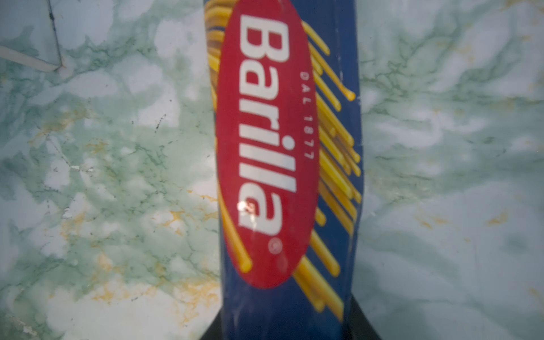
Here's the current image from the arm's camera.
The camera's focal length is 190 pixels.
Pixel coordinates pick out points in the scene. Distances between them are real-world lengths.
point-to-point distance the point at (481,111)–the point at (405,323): 0.105 metres.
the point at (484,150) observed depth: 0.090 metres.
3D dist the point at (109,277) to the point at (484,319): 0.230 metres.
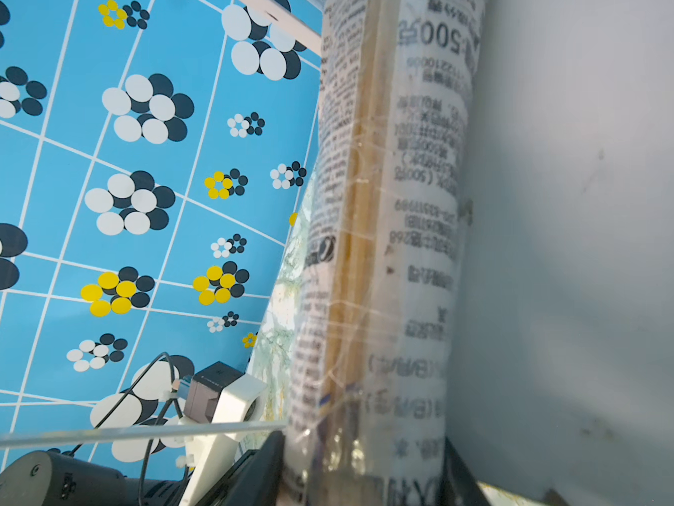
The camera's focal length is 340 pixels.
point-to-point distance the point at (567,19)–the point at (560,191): 0.048 metres.
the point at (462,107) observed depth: 0.085 metres.
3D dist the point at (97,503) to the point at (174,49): 0.537 metres.
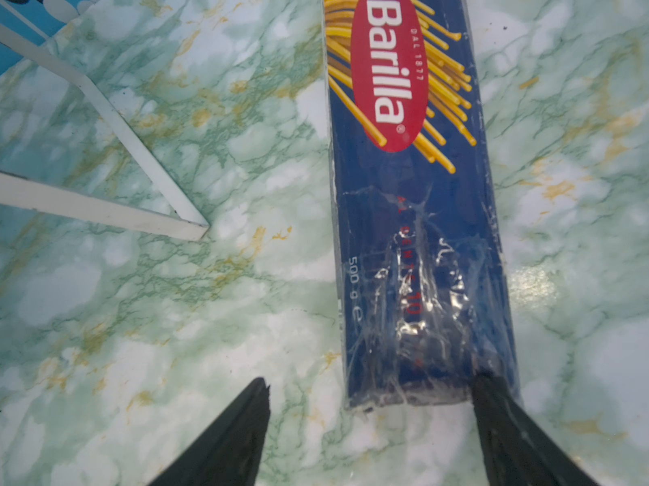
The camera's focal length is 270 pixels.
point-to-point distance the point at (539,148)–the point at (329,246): 0.117 metres.
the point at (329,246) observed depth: 0.154 metres.
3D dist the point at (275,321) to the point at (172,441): 0.091 metres.
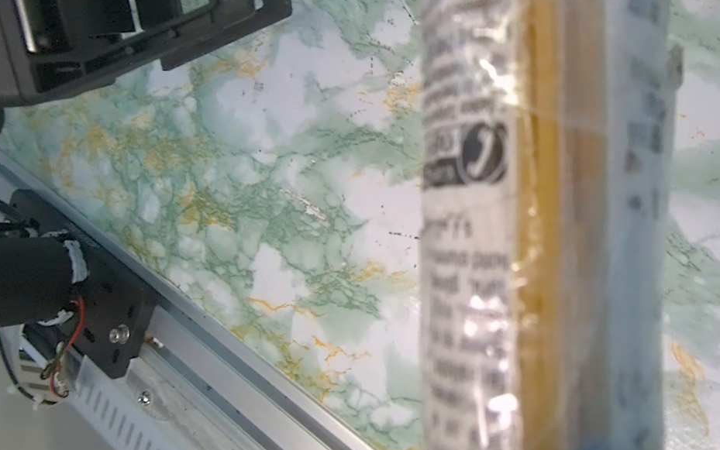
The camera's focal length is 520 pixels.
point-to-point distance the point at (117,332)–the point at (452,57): 0.466 metres.
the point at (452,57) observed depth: 0.060 metres.
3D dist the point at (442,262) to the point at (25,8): 0.209 metres.
